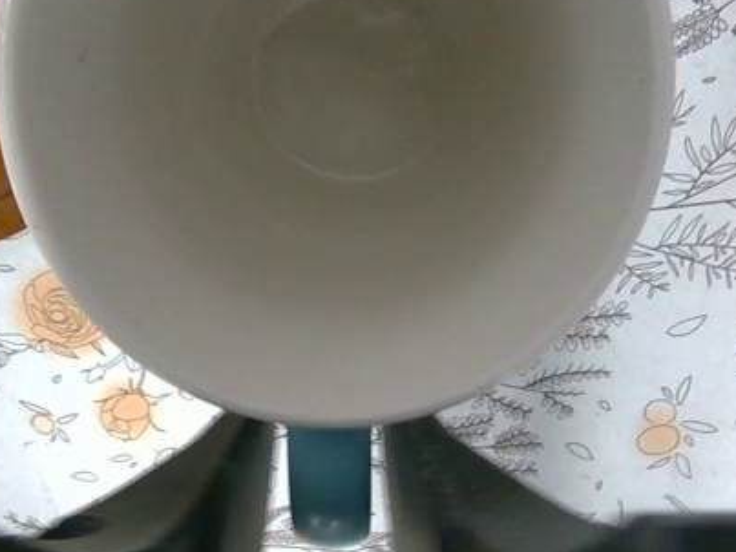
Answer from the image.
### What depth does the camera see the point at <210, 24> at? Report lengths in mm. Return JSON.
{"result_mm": 113}

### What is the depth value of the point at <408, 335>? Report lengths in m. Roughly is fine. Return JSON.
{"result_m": 0.10}

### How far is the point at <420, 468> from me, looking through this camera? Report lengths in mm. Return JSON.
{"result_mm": 96}

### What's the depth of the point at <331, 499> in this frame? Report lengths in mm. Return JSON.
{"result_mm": 112}

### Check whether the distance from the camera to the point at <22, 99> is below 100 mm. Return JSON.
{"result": true}

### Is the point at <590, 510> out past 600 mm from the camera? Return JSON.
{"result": false}

